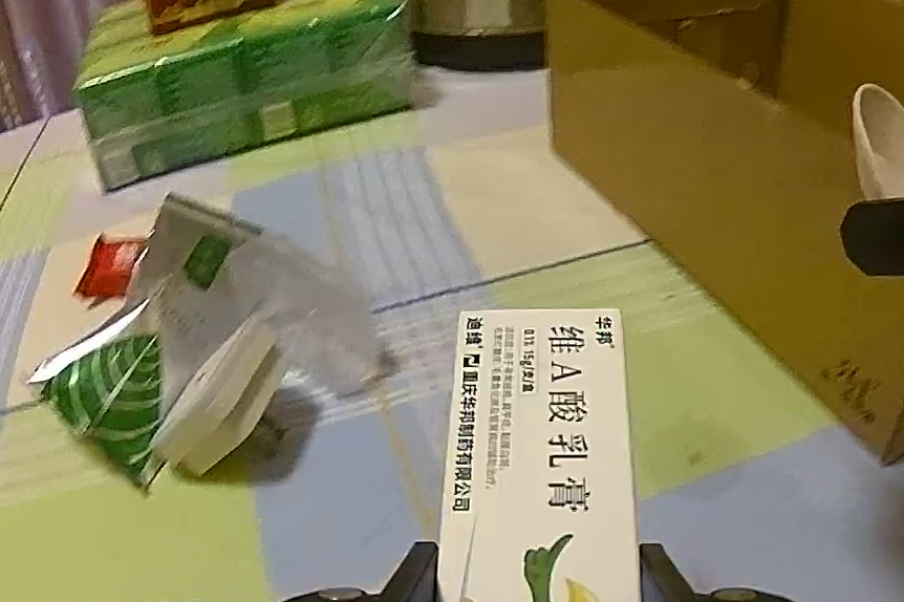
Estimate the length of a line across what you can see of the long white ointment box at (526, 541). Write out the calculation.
True size ≈ 3.7 cm
Endpoints: (438, 541), (638, 541)
Apparent size = 638 - 438 = 200 px
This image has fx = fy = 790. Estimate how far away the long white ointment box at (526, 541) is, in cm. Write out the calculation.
Distance = focal length * true size / apparent size = 790 * 3.7 / 200 = 14.6 cm
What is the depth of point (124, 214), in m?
0.511
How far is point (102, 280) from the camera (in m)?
0.422
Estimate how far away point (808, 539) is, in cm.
30.5
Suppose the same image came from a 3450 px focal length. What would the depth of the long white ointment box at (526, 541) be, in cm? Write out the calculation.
Distance = focal length * true size / apparent size = 3450 * 3.7 / 200 = 63.8 cm
